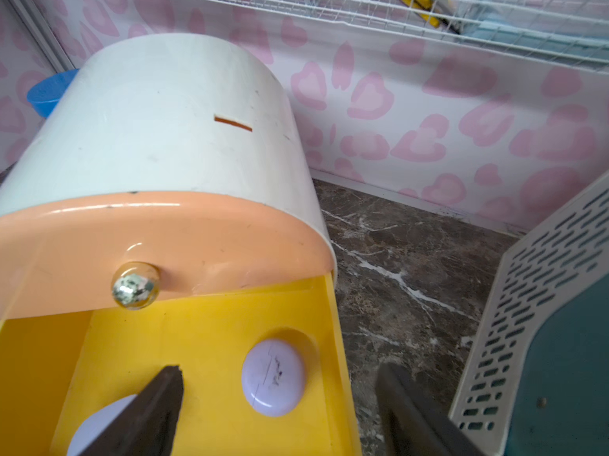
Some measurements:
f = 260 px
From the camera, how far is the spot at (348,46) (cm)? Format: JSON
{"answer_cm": 34.3}
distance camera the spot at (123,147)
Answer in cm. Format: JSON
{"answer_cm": 11.6}
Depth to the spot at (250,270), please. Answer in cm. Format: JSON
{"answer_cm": 14.9}
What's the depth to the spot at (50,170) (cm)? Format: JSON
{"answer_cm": 10.9}
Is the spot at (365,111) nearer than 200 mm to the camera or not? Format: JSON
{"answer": false}
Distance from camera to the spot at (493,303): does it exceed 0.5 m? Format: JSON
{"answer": false}
